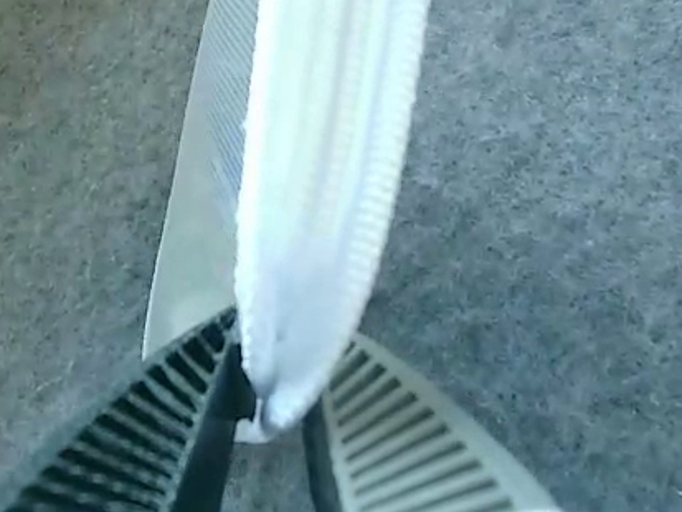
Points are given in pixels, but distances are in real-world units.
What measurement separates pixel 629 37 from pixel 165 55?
0.634 feet

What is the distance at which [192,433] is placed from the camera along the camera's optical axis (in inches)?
3.87

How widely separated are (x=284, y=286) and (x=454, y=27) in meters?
0.223

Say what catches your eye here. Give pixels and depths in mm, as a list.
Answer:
- white pouch [316,61]: 92 mm

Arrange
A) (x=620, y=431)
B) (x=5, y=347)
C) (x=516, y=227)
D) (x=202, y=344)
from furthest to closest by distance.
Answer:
(x=5, y=347) → (x=516, y=227) → (x=620, y=431) → (x=202, y=344)

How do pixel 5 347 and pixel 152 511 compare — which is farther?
pixel 5 347

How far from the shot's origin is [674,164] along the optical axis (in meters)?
0.250

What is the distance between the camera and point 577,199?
25.4 centimetres

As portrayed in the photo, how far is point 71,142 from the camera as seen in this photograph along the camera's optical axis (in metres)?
0.328

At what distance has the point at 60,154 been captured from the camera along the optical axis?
32.7 centimetres

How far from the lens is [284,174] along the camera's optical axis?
9.6 centimetres

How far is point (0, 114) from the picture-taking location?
13.73 inches

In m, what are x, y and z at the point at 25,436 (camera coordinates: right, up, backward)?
(-0.117, -0.067, -0.276)

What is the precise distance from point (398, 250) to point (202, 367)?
16.1 cm

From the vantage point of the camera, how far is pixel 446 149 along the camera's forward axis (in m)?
0.274

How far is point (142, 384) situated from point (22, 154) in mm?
266

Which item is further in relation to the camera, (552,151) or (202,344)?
(552,151)

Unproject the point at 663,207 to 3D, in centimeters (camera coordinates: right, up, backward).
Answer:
(10.1, 1.6, -24.6)
